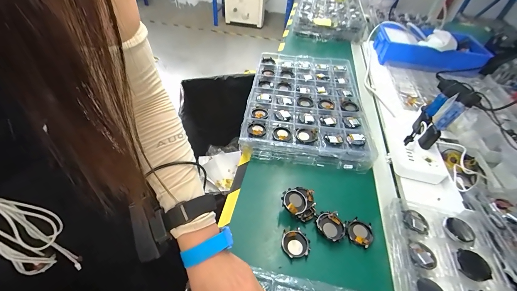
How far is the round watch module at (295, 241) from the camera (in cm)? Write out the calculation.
Opposite edges: (297, 227), (297, 258)
Actual span ≈ 5.3 cm
Span in pixels = 258 - 227 = 31 px
Focal length ≈ 230 px
Distance = focal length * actual span / span in pixels = 230 * 5.3 / 31 = 39.3 cm
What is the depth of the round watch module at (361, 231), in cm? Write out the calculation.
Opposite edges: (347, 225), (373, 240)
Actual span ≈ 5.4 cm
Span in pixels = sqrt((373 - 347)^2 + (240 - 225)^2) = 30 px
Distance = focal length * actual span / span in pixels = 230 * 5.4 / 30 = 41.4 cm
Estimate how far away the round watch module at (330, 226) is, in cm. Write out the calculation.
Opposite edges: (333, 211), (333, 242)
Actual span ≈ 5.5 cm
Span in pixels = 242 - 211 = 31 px
Distance = focal length * actual span / span in pixels = 230 * 5.5 / 31 = 40.8 cm
